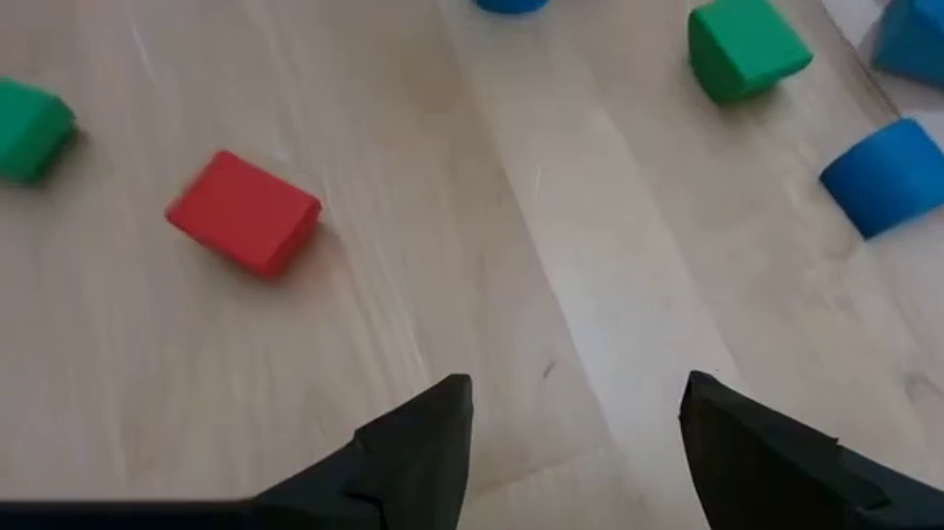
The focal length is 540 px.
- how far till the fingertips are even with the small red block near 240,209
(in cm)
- ~7.1 cm
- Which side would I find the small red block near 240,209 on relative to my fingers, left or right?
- Left
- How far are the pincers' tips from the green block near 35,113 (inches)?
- ~8.1 in
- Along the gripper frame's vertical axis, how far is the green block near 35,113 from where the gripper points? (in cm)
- Up by 5.2 cm
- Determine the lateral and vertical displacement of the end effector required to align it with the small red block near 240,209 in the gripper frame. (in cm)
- Left by 10.2 cm, then up by 2.4 cm
